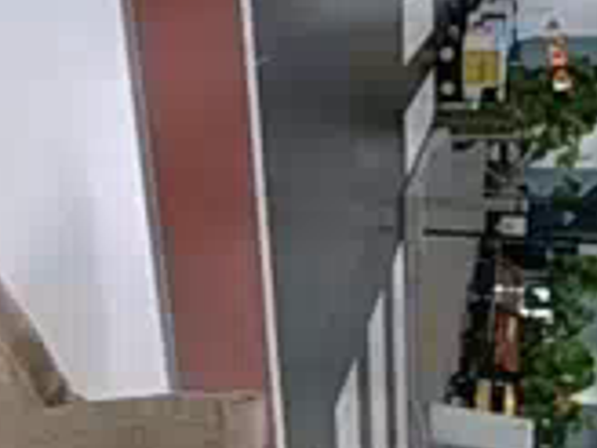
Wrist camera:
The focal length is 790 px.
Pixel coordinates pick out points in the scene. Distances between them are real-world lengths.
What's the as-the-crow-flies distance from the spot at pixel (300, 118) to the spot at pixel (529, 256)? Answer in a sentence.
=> The vector from the spot at pixel (300, 118) to the spot at pixel (529, 256) has a length of 10.89 meters.
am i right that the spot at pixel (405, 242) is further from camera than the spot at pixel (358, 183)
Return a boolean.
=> true
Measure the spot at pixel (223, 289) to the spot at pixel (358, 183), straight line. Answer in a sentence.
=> The 3D distance between the spot at pixel (223, 289) and the spot at pixel (358, 183) comes to 2.35 meters.
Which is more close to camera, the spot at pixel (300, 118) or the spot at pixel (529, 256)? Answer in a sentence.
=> Comparing the spot at pixel (300, 118) with the spot at pixel (529, 256), the nearer to the camera is the spot at pixel (300, 118).
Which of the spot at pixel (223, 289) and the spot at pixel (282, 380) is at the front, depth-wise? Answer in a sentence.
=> Of the spot at pixel (223, 289) and the spot at pixel (282, 380), nearest the camera position is the spot at pixel (223, 289).
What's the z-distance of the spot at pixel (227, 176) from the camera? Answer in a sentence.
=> The z-distance from the camera to the spot at pixel (227, 176) is 2.78 meters.
